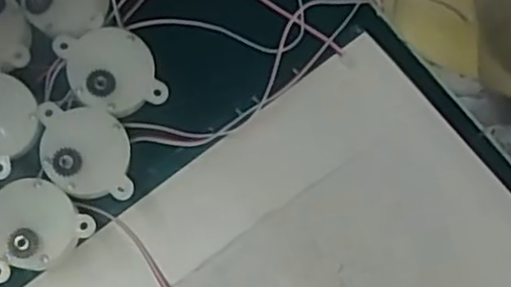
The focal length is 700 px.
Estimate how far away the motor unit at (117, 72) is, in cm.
27.2
